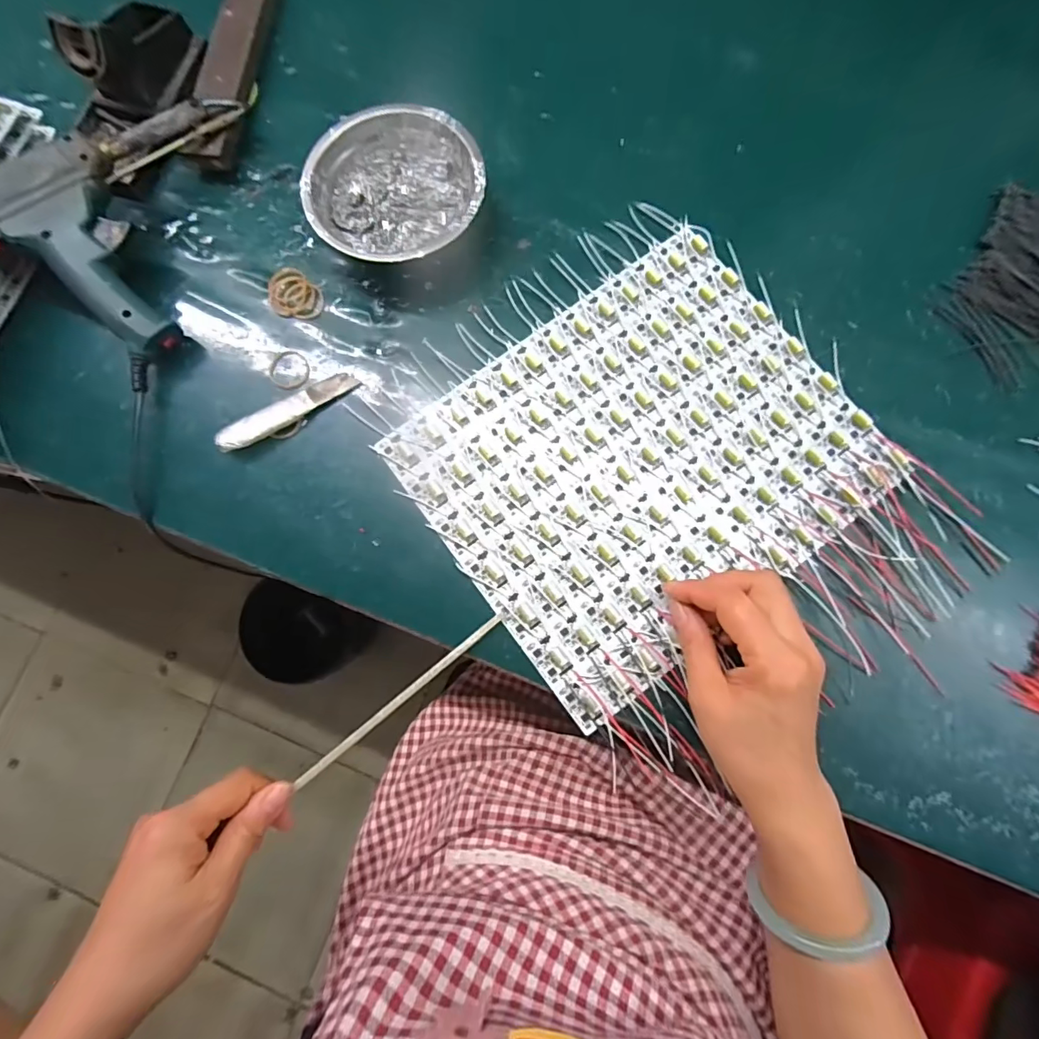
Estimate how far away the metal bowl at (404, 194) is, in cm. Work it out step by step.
Endpoints: (299, 184), (486, 184)
Physical span ≈ 13.9 cm
Apparent span = 486 - 299 = 187 px
Focal length ≈ 500 px
Depth = focal length × physical span / apparent span = 500 × 13.9 / 187 = 37.2 cm
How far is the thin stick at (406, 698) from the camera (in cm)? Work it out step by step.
Endpoints: (294, 788), (500, 617)
Physical span ≈ 17.3 cm
Apparent span = √((500 - 294)² + (788 - 617)²) = 268 px
Depth = focal length × physical span / apparent span = 500 × 17.3 / 268 = 32.3 cm
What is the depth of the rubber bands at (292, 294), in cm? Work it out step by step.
Endpoints: (267, 295), (322, 295)
Physical span ≈ 4.2 cm
Apparent span = 322 - 267 = 55 px
Depth = focal length × physical span / apparent span = 500 × 4.2 / 55 = 38.2 cm
